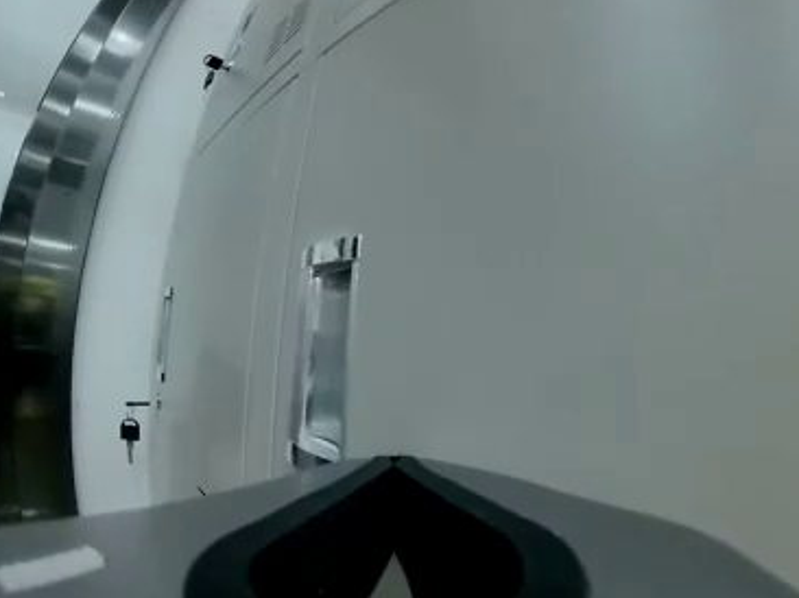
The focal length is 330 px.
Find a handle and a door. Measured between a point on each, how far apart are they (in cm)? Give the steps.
Handle: pixel (324, 348), depth ≈ 14.4 cm
Door: pixel (645, 180), depth ≈ 7.4 cm
Gap across the image ≈ 11.3 cm
Depth gap = 14.4 - 7.4 = 7.0 cm
Straight-line distance = sqrt(gap across the image^2 + depth gap^2) = sqrt(11.3^2 + 7.0^2) = 13.3 cm
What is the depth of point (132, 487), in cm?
33.1
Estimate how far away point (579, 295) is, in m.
0.082
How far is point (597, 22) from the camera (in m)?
0.084
